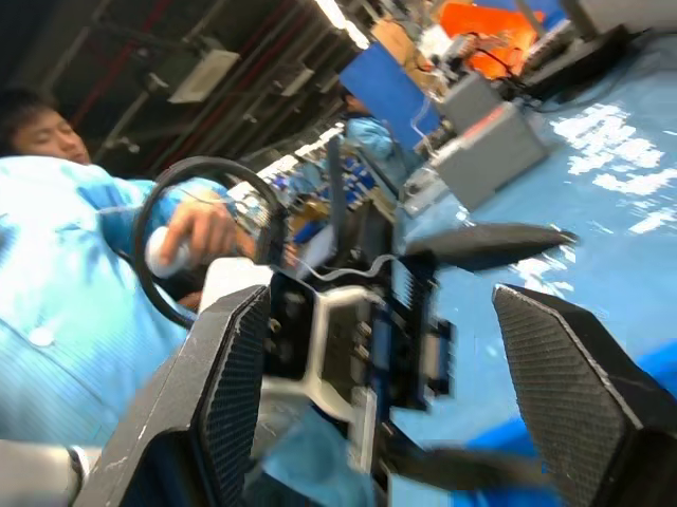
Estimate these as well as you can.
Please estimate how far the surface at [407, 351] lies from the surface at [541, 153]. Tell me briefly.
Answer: About 62.3 centimetres, straight-line.
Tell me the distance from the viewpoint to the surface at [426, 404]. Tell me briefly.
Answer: About 17.5 centimetres.
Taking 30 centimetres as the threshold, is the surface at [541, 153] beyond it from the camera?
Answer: yes
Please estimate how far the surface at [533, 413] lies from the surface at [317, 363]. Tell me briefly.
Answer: It's about 9.5 centimetres.
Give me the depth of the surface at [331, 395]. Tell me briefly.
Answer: It's roughly 17.2 centimetres from the lens.
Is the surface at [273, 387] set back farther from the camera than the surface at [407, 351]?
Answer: no
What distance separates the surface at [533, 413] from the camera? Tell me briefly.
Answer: 8.8 centimetres from the camera.
